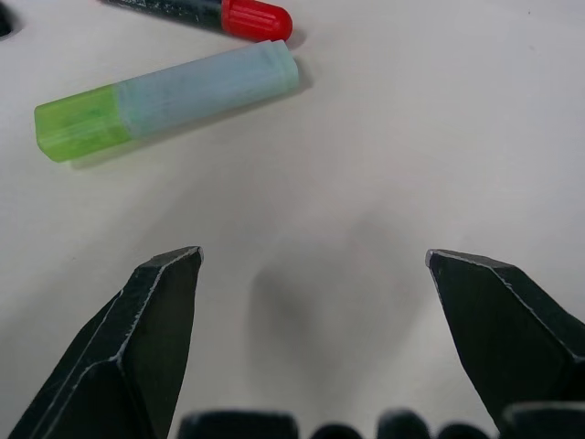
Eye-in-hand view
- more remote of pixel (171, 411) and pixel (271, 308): pixel (271, 308)
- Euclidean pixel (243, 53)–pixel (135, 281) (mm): 124
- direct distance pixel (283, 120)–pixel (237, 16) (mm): 58
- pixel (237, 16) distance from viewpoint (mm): 169
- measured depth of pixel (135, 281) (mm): 70
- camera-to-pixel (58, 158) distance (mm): 142
